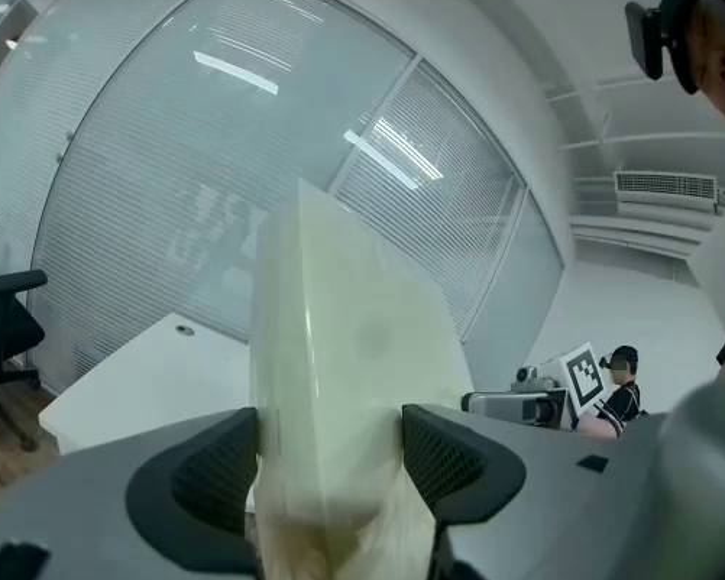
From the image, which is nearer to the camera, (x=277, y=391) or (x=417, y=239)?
(x=277, y=391)

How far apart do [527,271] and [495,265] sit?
17.55 inches

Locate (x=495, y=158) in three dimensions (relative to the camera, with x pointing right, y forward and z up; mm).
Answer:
(829, 1162, 799)

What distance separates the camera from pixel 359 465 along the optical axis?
0.228ft

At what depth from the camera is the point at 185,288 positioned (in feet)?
2.034

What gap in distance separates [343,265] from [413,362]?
0.219ft

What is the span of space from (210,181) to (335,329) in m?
0.810

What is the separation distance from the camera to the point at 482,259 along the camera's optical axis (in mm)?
1227

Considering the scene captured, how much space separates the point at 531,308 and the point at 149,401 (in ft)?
7.377

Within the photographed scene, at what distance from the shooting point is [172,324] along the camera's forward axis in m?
0.540

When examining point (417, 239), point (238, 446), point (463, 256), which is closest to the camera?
point (238, 446)

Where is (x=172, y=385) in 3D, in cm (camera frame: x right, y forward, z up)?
(-40.7, 34.2, -20.8)

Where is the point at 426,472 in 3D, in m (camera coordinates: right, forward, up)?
(0.026, 0.066, -0.066)

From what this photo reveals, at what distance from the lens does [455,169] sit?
1033mm

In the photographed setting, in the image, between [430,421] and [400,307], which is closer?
[430,421]

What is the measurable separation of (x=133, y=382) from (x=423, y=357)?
526mm

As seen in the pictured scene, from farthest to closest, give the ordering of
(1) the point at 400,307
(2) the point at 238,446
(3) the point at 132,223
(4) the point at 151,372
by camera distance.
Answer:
(3) the point at 132,223 → (4) the point at 151,372 → (1) the point at 400,307 → (2) the point at 238,446

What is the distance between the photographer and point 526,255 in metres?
1.433

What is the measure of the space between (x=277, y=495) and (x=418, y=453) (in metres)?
0.057

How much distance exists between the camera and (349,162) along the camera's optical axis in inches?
31.32

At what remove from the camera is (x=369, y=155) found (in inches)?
32.64

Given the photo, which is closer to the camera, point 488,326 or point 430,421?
point 430,421

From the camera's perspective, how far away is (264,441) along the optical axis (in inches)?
2.70
